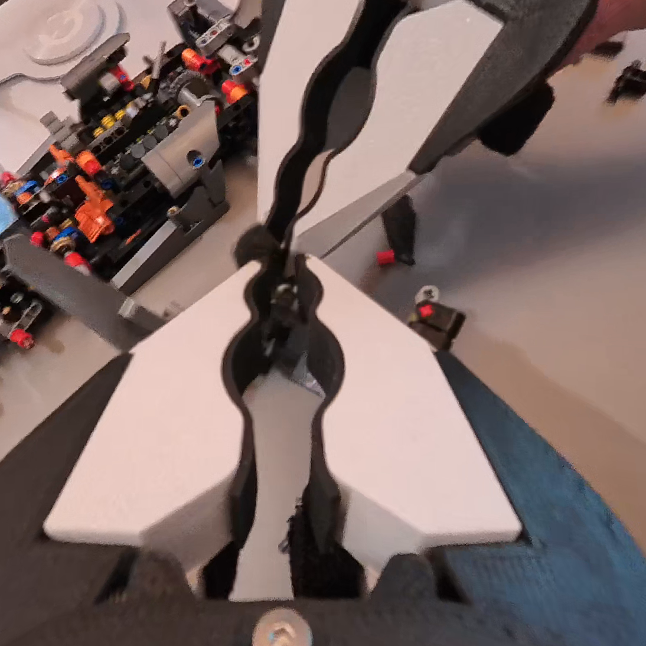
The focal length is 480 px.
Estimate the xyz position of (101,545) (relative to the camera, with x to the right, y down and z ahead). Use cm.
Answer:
(-2.9, 2.9, 6.1)

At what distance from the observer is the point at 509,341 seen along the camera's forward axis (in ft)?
0.720

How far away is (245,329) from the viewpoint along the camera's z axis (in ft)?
0.328

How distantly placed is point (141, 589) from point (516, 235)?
0.225m

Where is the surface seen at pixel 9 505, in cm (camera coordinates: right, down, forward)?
(-4.4, 2.5, 6.4)

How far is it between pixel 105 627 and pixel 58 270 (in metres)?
0.146

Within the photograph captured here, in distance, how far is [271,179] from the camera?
15.9 cm

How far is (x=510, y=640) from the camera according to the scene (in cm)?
5.2

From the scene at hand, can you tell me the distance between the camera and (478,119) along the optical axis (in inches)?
4.89

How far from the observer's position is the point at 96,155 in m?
0.243

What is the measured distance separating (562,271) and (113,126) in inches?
9.57

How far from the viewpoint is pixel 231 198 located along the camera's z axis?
0.265 m

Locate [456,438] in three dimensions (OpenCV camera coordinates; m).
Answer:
(0.021, 0.018, 0.079)

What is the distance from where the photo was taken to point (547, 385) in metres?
0.211

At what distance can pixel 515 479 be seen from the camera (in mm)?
73
